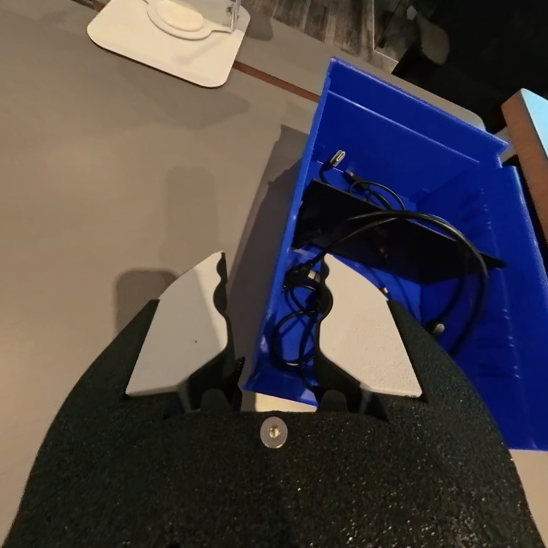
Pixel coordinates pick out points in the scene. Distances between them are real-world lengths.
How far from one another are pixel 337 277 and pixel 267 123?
29.3 cm

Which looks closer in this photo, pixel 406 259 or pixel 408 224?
pixel 408 224

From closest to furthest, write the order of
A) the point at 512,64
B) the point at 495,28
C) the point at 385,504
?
the point at 385,504 < the point at 495,28 < the point at 512,64

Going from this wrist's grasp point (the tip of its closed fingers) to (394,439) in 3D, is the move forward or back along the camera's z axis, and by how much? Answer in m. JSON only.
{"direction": "back", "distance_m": 0.095}

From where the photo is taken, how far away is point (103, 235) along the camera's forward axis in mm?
205

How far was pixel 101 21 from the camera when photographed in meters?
0.287

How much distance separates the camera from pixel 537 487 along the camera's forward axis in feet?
0.763

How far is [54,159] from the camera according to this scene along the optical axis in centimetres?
21.6

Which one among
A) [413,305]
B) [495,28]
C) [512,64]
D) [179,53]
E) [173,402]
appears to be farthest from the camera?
[512,64]

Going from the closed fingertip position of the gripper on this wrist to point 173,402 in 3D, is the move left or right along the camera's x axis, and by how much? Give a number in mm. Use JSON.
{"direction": "left", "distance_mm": 26}

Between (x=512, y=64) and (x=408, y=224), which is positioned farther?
(x=512, y=64)

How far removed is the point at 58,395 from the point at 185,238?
0.150m

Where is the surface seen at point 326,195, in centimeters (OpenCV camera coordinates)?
(4.1, -6.1, 17.9)

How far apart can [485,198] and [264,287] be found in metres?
0.253

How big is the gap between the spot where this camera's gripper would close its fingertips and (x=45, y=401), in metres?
0.185

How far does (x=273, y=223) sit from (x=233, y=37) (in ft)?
1.046

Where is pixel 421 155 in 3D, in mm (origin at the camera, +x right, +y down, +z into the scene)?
(175, -140, 273)

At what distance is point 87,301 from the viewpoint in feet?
0.604

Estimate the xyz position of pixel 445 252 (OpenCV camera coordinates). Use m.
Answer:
(0.159, -0.020, 0.212)

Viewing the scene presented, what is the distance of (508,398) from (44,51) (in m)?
0.551

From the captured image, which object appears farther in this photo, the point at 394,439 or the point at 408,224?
the point at 408,224

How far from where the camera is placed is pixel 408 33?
212.8cm

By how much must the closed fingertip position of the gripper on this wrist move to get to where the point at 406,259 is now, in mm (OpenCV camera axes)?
(136, -5, 93)

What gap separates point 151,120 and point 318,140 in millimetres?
194

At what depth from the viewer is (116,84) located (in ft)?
0.871

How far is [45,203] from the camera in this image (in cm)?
20.1

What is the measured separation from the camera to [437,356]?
0.225ft
